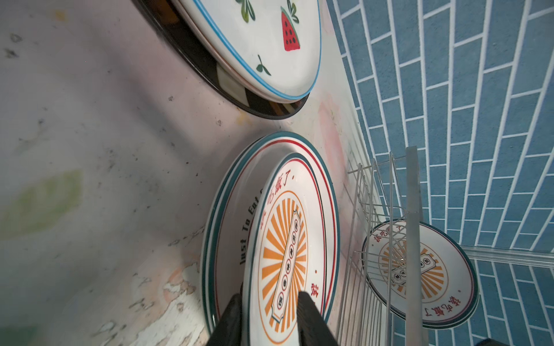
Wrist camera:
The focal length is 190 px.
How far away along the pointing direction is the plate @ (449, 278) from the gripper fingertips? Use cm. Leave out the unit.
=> 18.6
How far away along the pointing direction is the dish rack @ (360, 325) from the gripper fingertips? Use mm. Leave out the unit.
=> 172
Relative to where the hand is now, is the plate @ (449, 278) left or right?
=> right
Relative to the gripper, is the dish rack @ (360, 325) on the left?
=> no
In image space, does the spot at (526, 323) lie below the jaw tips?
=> yes
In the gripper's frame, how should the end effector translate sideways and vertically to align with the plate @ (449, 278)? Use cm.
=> 33.6 right and 20.9 down
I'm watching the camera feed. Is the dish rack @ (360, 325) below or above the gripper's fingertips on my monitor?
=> below
